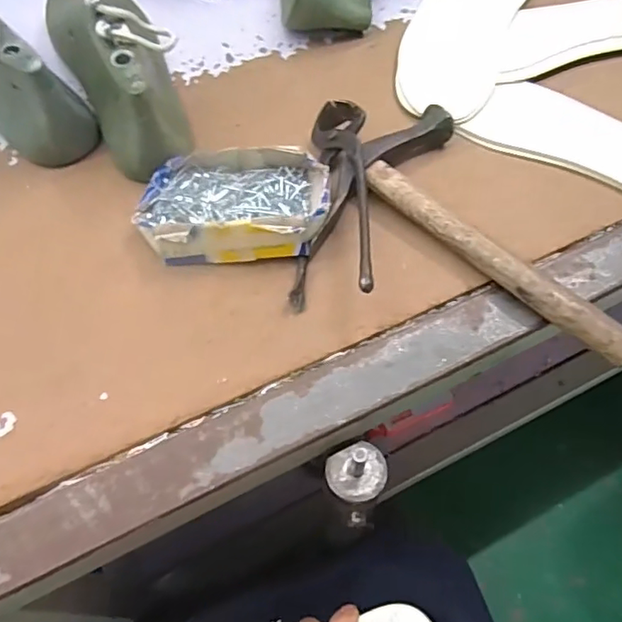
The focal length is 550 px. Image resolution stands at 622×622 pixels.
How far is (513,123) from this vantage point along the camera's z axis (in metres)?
0.445

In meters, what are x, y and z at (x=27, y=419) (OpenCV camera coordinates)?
(-0.167, 0.064, 0.326)

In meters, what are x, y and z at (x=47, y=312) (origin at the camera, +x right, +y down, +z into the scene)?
(-0.172, 0.001, 0.360)

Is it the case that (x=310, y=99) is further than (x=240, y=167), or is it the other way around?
(x=310, y=99)

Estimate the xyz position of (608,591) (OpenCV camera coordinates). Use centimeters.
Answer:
(49.2, 46.4, 91.7)

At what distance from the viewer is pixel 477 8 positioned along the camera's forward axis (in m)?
0.522

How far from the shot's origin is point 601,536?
96.5cm

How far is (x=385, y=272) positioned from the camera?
378mm

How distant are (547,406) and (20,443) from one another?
2.219 ft

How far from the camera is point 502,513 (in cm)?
98.4

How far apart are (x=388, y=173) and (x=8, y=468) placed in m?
0.308

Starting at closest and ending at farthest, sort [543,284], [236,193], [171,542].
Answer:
1. [543,284]
2. [236,193]
3. [171,542]

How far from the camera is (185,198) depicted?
0.392 m

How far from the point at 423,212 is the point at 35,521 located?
0.995 feet

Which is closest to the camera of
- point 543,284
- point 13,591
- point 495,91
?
point 13,591

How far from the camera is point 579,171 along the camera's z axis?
42.5cm

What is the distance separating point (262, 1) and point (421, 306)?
1.196ft

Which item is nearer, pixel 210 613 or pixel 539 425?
pixel 210 613

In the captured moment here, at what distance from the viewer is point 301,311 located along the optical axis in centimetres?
36.3

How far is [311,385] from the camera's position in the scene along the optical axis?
338 mm

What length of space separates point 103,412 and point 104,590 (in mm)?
408

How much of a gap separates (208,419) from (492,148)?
299 millimetres

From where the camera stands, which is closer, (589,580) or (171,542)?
(171,542)
